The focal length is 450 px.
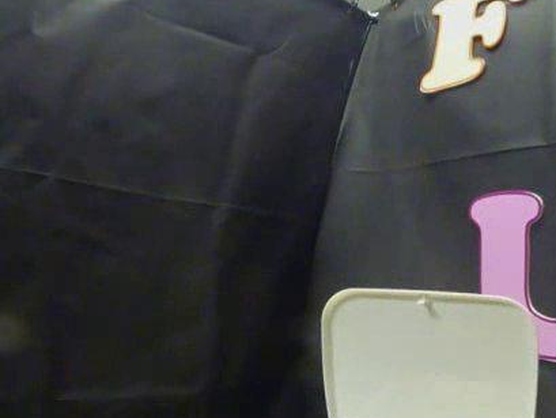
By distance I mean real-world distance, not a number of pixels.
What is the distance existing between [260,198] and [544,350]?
695 mm

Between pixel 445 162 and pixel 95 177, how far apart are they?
0.694 metres

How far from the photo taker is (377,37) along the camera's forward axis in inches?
49.06

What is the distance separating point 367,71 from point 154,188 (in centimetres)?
69.0

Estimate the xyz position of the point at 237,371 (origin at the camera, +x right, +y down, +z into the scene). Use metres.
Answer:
(-0.103, 0.366, 0.886)

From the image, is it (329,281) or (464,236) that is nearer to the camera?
(464,236)

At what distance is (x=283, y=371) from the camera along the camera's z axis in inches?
36.70

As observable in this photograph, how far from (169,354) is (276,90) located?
28.62 inches

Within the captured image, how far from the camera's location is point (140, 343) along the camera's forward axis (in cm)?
80.7

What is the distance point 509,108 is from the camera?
731 millimetres

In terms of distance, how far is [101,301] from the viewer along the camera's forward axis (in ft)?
2.592

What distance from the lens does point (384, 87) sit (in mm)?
1115

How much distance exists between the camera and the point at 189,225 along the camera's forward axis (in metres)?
0.928

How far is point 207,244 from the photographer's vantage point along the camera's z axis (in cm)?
93.6

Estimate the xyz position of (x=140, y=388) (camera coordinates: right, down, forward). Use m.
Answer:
(-0.294, 0.352, 0.777)

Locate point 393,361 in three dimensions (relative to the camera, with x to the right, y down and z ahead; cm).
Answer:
(9.8, 15.1, 36.4)

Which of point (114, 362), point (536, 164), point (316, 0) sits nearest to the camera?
point (536, 164)

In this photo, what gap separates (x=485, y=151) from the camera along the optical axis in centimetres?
74.7

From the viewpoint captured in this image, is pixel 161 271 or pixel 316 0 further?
pixel 316 0

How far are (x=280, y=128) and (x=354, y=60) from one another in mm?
393

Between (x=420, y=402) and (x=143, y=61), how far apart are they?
0.949 meters

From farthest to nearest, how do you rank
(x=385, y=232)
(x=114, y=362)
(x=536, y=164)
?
(x=385, y=232)
(x=114, y=362)
(x=536, y=164)
